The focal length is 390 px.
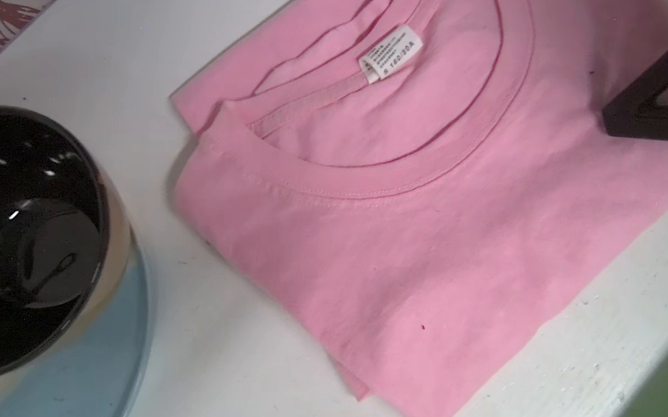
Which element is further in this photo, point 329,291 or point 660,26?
point 660,26

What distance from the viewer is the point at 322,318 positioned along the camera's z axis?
0.199 metres

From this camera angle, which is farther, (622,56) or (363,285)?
(622,56)

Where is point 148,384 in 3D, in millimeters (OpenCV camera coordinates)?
(-103, 93, 212)

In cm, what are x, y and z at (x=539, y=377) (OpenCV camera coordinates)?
(11.0, 8.5, 19.6)

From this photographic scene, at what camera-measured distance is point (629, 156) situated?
0.706ft

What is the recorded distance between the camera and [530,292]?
0.205 metres

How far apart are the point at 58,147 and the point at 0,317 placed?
8.6 cm

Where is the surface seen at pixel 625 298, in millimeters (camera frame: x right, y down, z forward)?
(160, 46, 203)

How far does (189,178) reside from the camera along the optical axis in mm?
224

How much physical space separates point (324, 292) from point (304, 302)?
0.012 m

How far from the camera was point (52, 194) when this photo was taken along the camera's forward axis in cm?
20.7

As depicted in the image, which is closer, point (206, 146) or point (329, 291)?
point (329, 291)

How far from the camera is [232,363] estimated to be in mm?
210

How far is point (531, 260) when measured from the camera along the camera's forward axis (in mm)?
208

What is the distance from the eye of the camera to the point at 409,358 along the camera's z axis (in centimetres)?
20.0

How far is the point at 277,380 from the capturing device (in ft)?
0.675

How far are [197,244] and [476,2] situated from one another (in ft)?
0.703

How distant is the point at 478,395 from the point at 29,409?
0.243m

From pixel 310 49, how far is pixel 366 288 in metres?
0.139

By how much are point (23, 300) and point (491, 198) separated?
0.831 ft
